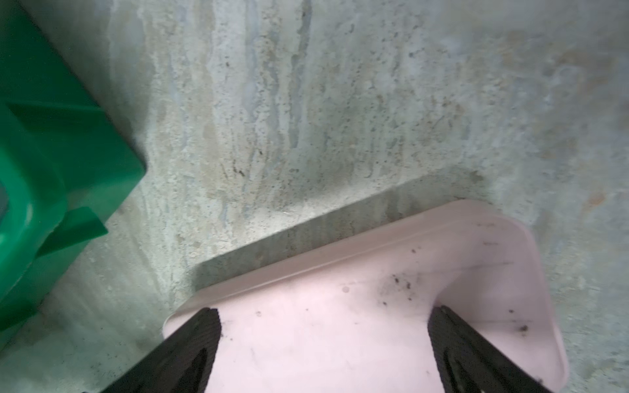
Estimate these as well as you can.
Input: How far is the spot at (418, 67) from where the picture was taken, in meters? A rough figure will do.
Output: The camera is 0.10 m from the spot at (418, 67).
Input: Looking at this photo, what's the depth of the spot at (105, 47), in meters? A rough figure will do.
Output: The spot at (105, 47) sits about 0.13 m away.
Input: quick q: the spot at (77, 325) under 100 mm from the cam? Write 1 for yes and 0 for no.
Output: 0
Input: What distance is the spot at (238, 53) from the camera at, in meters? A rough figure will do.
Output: It's roughly 0.11 m from the lens.
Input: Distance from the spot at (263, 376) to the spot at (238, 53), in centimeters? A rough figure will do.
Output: They're about 17 cm apart.
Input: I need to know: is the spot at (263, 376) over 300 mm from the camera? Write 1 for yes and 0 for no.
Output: 0
